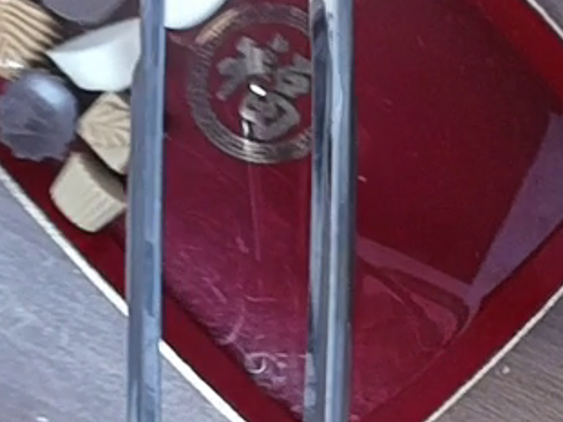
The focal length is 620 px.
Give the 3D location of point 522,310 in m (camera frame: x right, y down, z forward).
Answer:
(0.082, 0.034, 0.196)

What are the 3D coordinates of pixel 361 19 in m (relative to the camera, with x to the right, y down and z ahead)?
(0.028, -0.066, 0.205)

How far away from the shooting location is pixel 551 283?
0.637ft

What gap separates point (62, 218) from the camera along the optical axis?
7.71 inches

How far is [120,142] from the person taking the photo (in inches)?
7.54

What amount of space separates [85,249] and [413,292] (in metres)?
0.112

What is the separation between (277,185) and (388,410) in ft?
0.290

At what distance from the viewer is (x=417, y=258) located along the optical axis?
0.688 feet

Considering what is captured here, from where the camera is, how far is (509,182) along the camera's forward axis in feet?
0.684

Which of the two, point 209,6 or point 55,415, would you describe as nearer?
point 209,6

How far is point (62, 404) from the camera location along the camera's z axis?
215 millimetres

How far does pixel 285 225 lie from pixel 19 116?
0.096 meters

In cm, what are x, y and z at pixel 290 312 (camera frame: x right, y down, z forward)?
(0.3, 3.5, 21.1)

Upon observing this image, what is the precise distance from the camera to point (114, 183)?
7.78 inches

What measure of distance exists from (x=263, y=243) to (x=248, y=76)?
0.057m

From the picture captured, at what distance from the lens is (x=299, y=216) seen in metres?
0.208

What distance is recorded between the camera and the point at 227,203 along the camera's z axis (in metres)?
0.208

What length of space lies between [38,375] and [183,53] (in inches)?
5.15

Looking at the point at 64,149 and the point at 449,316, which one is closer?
the point at 64,149

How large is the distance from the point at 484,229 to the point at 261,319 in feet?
0.276

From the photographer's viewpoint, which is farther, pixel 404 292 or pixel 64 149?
pixel 404 292
